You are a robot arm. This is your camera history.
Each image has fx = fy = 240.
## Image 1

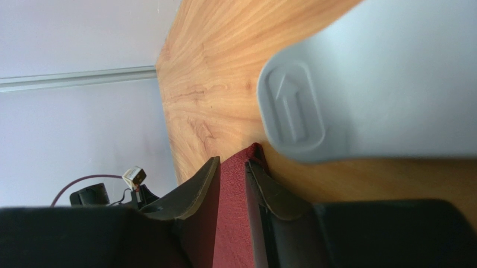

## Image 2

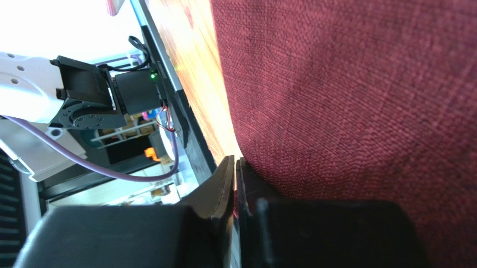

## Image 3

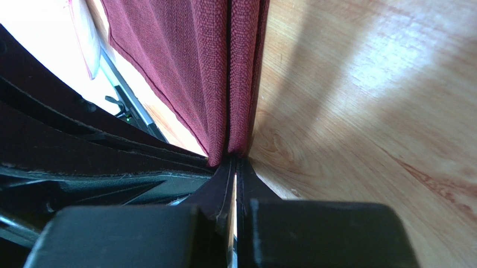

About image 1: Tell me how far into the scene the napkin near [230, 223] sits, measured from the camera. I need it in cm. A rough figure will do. 18 cm
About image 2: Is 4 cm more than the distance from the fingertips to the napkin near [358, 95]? no
